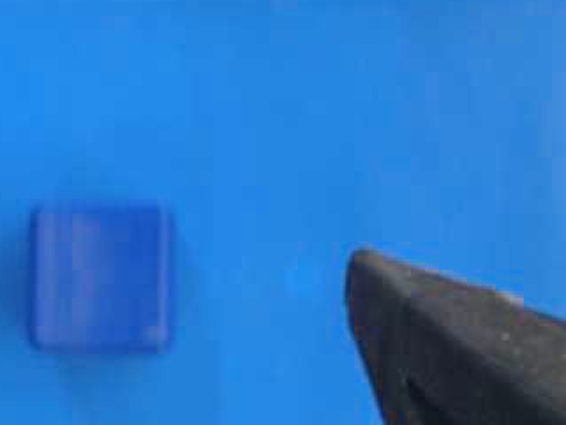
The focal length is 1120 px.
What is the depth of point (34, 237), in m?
0.297
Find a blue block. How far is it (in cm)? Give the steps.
Location: (101, 274)
Edges: (100, 205), (100, 353)
Span in pixels = 353 - 205 = 148 px
Real span ≈ 3.9 cm
Distance = focal length × real span / span in pixels = 1120 × 3.9 / 148 = 29.5 cm
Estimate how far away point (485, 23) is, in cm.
34.2
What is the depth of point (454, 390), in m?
0.120
